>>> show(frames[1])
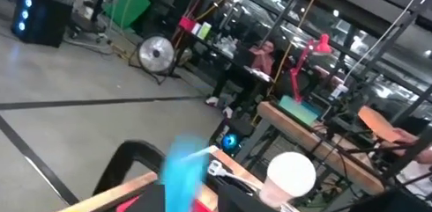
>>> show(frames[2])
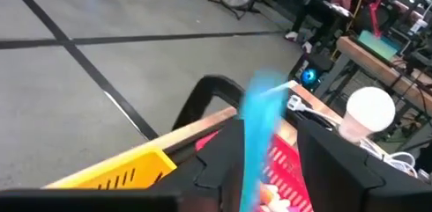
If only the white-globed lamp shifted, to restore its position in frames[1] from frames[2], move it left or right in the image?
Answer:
left
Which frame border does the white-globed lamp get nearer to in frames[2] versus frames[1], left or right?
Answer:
right
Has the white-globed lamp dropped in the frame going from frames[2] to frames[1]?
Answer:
yes
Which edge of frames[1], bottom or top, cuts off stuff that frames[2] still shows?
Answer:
bottom
